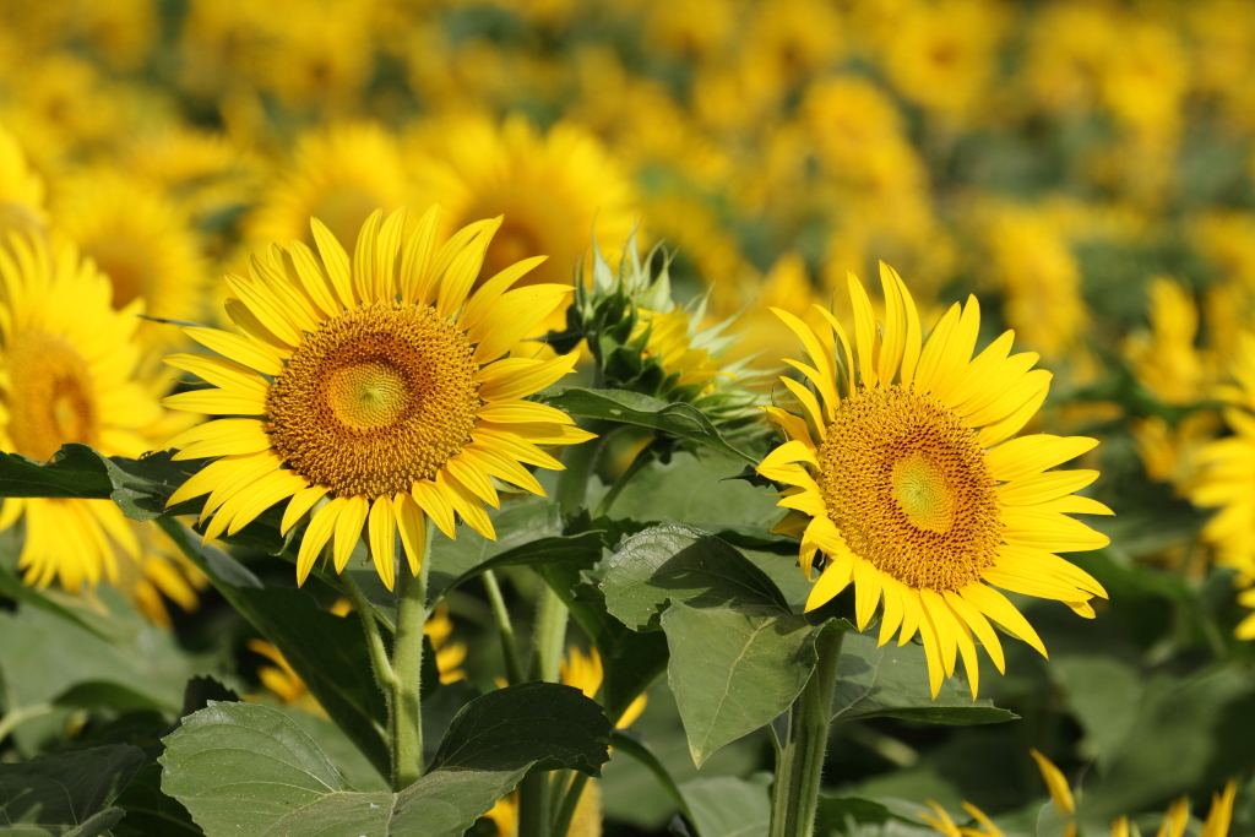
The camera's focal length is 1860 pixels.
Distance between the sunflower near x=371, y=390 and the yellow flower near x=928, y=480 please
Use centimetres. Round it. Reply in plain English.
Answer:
Around 22 centimeters.
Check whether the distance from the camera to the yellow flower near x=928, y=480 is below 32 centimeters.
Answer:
no
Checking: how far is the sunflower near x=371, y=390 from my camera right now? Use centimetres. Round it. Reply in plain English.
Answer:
73 centimeters.
